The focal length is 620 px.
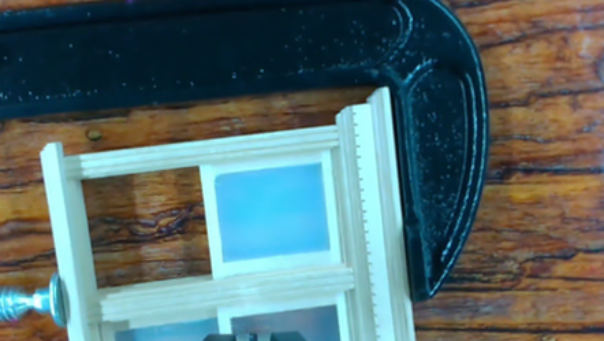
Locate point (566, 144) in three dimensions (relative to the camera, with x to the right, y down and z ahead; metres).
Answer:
(0.121, -0.012, 0.293)

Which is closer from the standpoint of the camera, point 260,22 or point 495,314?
point 260,22

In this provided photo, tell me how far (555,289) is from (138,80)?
8.39 inches

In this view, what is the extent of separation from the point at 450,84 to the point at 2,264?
21.6 centimetres

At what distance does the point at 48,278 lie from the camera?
0.906 feet

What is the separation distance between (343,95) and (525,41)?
0.085 m

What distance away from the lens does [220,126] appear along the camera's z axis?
0.919 feet

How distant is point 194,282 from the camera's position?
0.889ft

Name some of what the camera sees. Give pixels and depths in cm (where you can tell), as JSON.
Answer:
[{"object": "black clamp", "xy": [144, 47], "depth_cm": 26.1}, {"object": "sliding window", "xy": [224, 252]}]

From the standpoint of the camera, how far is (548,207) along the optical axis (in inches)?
11.59

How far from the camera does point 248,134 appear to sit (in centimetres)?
26.7

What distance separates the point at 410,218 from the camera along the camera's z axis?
26.6cm

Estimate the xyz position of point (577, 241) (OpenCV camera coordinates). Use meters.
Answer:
(0.127, 0.033, 0.297)

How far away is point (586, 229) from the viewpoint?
29.7 centimetres

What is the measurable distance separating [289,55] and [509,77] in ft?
0.334

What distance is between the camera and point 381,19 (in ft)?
0.880

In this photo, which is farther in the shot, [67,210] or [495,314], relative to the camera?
[495,314]

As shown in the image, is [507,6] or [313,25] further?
[507,6]
